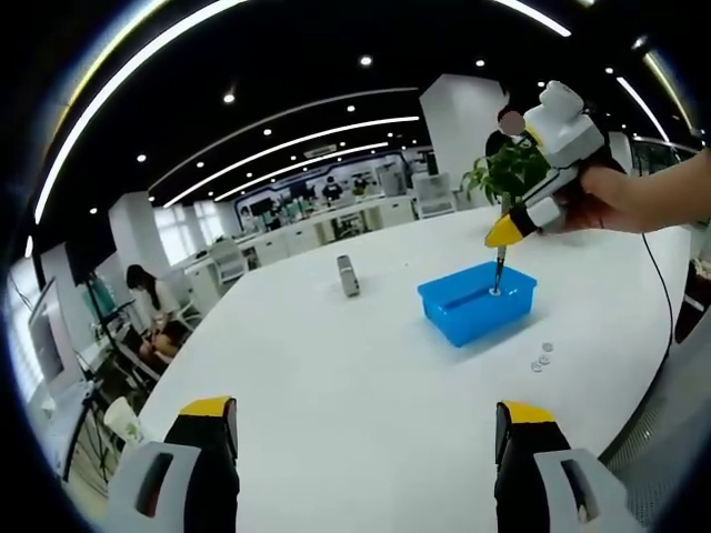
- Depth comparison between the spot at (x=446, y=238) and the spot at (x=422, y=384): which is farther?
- The spot at (x=446, y=238).
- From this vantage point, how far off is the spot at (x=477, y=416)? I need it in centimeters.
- Around 19.9 cm.
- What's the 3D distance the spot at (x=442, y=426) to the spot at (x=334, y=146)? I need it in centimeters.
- Around 555.8 cm.
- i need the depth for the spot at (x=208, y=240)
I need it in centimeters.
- Around 482.1 cm.
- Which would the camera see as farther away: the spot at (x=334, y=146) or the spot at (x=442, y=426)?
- The spot at (x=334, y=146).
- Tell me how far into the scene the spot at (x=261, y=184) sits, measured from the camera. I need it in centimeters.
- Around 470.5 cm.
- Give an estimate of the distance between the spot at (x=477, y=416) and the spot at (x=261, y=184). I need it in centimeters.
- Around 582.2 cm.
